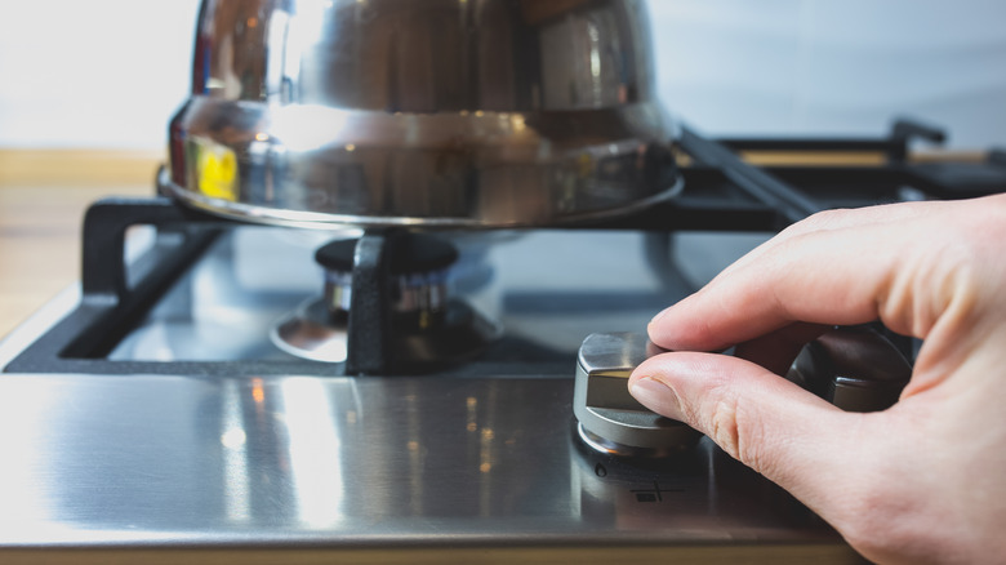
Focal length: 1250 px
The real-world width of the stove knob @ (617, 403) is close to 41 mm.
Taking its longest dimension, the burner measures about 91 mm.
The camera's distance to the burner comes out to 510 mm.
Going straight from the burner @ (409, 298) to the stove knob @ (617, 403) covers 153 mm.
